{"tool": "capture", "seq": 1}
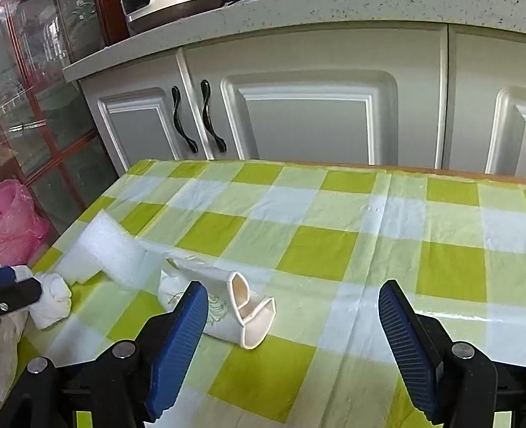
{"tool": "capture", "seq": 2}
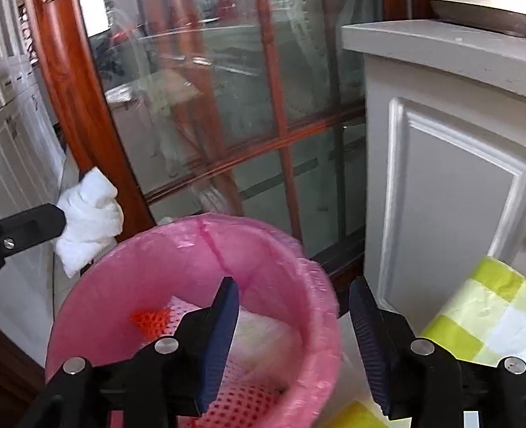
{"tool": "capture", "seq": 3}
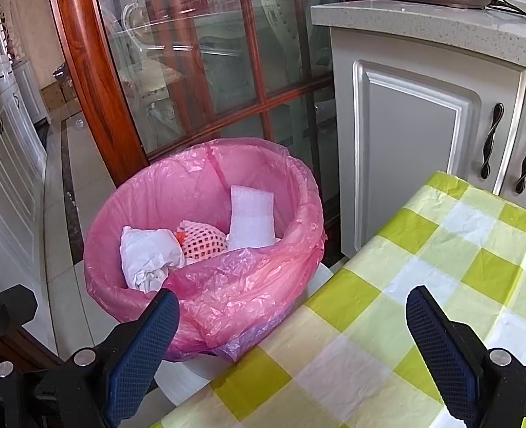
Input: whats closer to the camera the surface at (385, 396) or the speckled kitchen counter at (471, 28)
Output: surface at (385, 396)
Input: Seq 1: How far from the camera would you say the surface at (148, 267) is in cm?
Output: 29.6
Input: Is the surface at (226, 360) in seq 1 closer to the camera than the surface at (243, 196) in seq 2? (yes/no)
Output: Yes.
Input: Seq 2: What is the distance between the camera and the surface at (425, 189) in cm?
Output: 45.6
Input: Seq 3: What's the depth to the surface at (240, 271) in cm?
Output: 21.9
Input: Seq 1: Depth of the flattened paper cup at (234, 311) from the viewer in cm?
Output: 18.1
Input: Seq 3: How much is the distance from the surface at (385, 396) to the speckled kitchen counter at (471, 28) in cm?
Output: 42.8
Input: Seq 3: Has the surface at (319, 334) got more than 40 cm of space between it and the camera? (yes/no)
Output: No.
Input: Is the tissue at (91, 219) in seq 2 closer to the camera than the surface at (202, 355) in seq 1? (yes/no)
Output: Yes.
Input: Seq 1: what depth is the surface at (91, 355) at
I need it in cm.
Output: 22.3
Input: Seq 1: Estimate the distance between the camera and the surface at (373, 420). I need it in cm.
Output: 14.6
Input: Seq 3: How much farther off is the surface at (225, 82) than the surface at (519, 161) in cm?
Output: 30.3
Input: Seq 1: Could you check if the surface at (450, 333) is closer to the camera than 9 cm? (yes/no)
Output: No.
